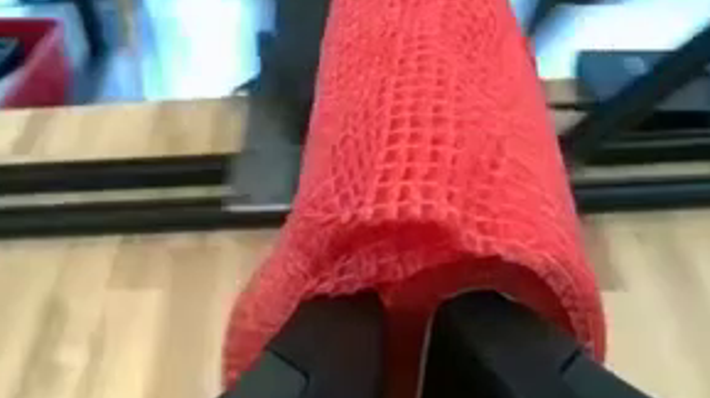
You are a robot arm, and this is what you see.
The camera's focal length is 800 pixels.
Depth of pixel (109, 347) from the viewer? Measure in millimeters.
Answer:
Around 558 mm.
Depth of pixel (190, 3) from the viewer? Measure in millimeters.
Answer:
Around 2489 mm.
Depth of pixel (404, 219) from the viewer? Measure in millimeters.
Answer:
Around 91 mm.
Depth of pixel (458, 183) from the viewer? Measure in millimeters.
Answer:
Around 96 mm.
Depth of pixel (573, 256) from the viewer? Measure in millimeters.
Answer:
Around 98 mm.
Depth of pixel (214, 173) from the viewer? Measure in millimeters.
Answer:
Around 670 mm.
